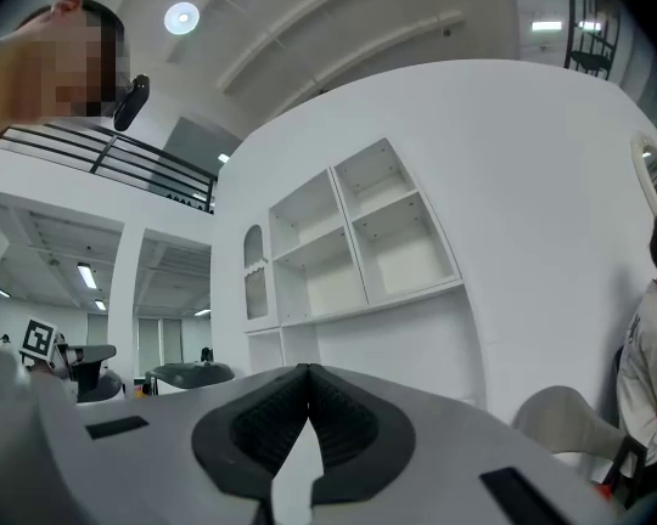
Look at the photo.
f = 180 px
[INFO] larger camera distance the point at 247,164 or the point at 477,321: the point at 247,164
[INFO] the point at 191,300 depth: 13.3 ft
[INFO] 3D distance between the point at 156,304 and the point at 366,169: 19.5 ft
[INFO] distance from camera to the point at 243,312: 3.0 ft
